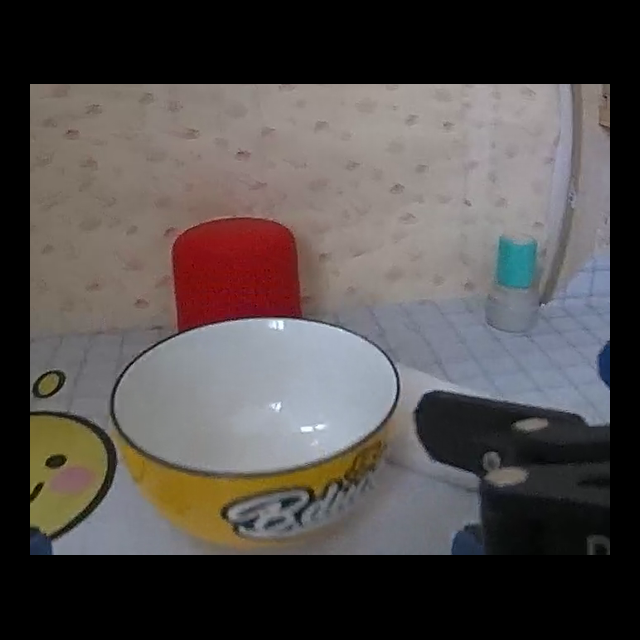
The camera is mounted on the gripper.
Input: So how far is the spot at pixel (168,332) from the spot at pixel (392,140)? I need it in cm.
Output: 20.4 centimeters
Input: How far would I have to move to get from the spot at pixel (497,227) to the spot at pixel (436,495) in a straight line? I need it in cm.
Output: 23.9 centimeters
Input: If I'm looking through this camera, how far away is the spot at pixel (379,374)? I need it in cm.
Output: 25.3 centimeters
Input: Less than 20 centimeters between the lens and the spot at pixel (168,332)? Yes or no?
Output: No
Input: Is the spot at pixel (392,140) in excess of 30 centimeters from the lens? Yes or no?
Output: Yes
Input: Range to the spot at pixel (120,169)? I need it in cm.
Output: 37.7 centimeters
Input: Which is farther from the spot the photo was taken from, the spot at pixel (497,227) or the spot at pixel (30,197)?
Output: The spot at pixel (497,227)
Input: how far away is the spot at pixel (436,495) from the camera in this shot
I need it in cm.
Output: 27.2 centimeters
